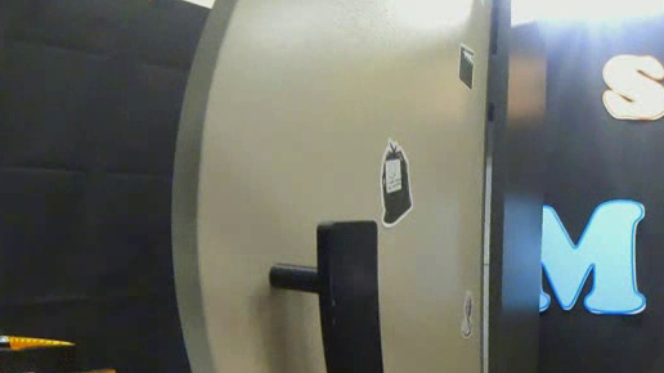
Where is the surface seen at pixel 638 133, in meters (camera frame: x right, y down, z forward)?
(0.632, -0.153, 0.686)

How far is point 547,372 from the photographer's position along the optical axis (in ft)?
2.178

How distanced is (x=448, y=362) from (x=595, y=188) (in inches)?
25.20

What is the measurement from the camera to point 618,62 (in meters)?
0.761

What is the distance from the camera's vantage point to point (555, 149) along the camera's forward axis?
31.47 inches

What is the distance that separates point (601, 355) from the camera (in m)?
0.603

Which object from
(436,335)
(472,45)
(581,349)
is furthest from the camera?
(581,349)

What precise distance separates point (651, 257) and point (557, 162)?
12.40 inches

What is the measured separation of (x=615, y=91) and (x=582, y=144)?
0.578 feet

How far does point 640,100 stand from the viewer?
0.703 metres

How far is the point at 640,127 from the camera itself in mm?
687

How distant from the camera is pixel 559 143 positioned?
0.798 meters

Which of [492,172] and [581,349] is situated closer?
[492,172]

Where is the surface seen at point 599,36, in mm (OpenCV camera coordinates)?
(614, -463, 812)

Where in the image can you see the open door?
(313, 145)

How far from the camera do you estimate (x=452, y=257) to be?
1.005 ft

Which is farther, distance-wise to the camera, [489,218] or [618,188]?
[618,188]

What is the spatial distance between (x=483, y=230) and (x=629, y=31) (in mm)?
854
